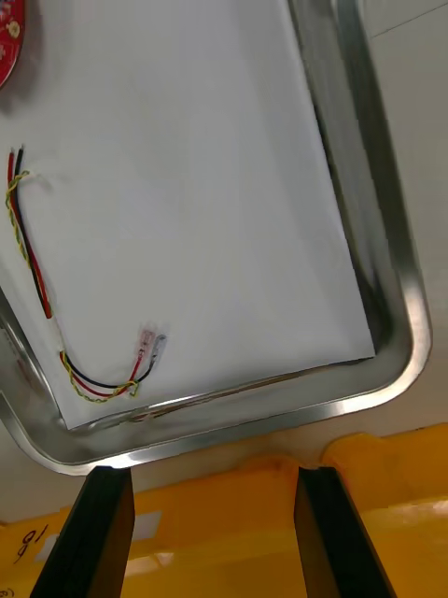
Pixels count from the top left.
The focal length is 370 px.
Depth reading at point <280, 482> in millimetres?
237 mm

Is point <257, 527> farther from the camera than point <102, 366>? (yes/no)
No

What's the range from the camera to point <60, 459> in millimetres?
239 mm

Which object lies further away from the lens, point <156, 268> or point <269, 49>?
Point <156, 268>

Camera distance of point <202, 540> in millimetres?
206 mm

